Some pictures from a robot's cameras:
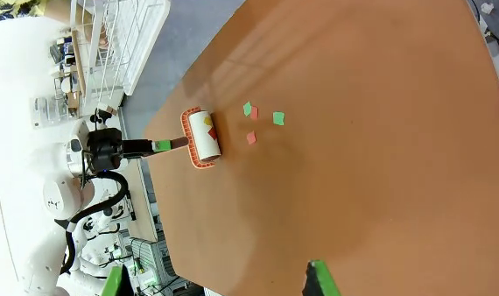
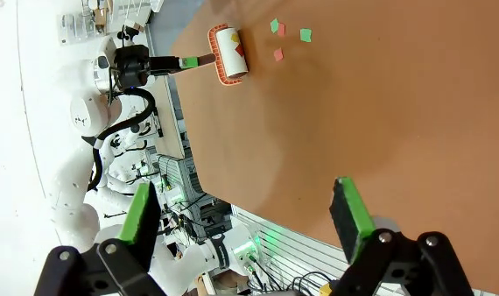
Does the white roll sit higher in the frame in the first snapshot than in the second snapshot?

No

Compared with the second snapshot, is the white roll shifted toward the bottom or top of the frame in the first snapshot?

Bottom

